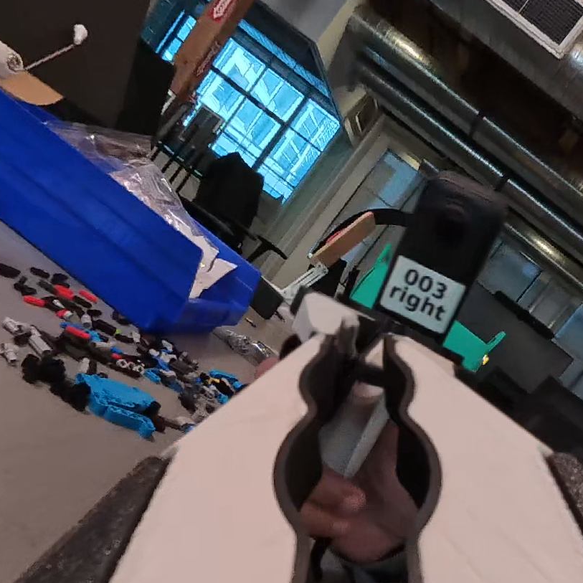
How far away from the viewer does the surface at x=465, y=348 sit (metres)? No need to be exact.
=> Somewhere near 1.46 metres.
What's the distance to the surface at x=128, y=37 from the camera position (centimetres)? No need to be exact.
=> 61 centimetres or so.
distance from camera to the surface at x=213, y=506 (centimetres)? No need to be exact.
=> I'd say 8 centimetres.
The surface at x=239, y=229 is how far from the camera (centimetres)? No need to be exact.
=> It's roughly 353 centimetres from the lens.
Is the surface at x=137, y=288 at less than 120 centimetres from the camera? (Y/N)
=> Y
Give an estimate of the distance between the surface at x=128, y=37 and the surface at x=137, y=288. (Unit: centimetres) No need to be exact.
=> Around 23 centimetres, point to point.
